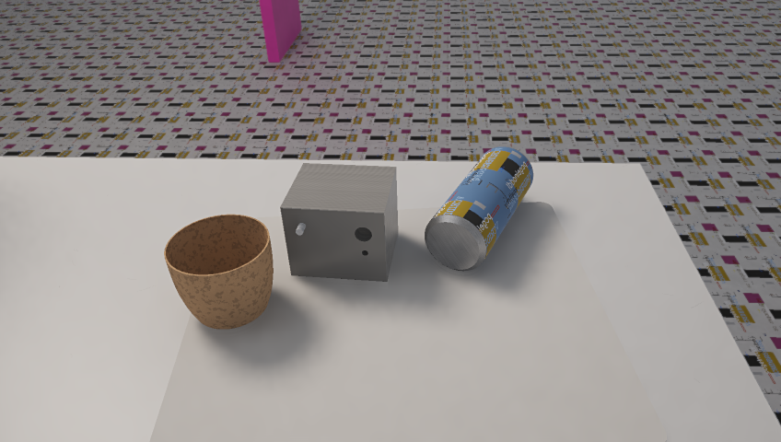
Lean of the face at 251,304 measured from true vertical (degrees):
12
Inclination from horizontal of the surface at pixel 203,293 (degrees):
87
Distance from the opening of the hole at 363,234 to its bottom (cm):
1
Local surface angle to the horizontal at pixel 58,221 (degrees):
0
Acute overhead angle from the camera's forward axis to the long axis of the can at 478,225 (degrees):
29
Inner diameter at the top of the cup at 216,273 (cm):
7
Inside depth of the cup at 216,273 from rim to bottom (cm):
5
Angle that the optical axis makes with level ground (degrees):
34
